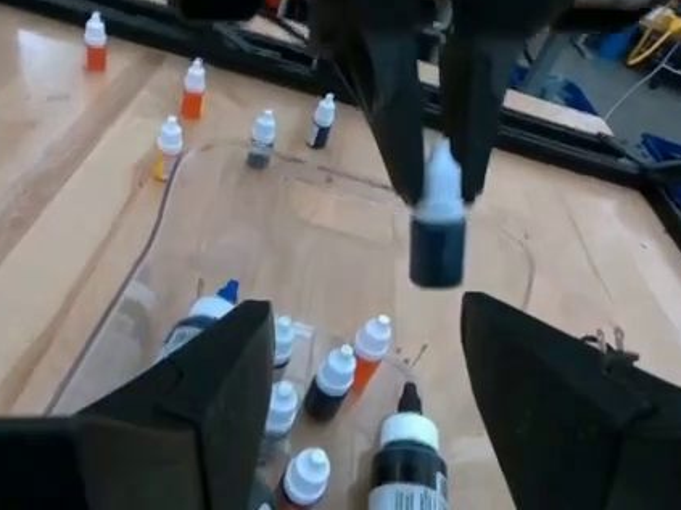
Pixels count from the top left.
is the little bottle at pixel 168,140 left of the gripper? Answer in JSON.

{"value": true}

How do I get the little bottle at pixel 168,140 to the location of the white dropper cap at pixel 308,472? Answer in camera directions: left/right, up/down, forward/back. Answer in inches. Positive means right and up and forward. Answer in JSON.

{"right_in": 3.9, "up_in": -6.2, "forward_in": -5.6}

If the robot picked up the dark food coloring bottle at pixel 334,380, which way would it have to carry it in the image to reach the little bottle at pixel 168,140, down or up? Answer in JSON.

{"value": "up"}

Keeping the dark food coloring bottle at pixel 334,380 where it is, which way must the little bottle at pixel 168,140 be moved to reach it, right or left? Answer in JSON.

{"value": "right"}

